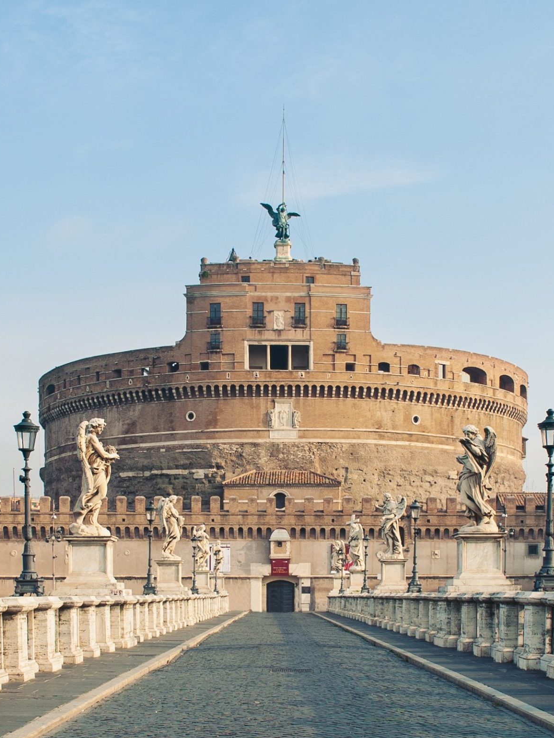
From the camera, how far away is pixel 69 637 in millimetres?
15701

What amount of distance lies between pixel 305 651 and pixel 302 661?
320 cm

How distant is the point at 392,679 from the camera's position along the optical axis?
47.4ft

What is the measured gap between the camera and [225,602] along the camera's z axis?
63265mm

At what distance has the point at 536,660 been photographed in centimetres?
1410

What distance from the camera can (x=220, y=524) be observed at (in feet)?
259

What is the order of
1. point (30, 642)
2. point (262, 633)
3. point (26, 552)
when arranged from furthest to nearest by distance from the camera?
point (262, 633) > point (26, 552) > point (30, 642)

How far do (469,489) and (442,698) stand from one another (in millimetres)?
9165

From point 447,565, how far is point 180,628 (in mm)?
47748

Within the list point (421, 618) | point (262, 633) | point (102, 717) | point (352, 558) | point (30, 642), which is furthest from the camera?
point (352, 558)

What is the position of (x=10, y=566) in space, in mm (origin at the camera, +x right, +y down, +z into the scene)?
(-16926, 12594, 78236)

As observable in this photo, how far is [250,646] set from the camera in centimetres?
2327

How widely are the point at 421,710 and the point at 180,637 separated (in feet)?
50.2

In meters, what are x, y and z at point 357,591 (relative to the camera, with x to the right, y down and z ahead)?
(3.89, 10.76, 59.25)

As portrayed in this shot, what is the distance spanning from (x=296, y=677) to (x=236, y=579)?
209ft

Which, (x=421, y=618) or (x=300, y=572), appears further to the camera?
(x=300, y=572)

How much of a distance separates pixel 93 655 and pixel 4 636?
196 inches

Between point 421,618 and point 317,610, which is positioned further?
point 317,610

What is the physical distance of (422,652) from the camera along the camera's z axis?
1926 centimetres

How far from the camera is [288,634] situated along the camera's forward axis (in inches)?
1181

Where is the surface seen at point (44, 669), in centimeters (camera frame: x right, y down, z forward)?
(-263, 340, 1384)

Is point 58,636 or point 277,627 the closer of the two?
point 58,636

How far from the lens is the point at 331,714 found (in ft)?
34.3
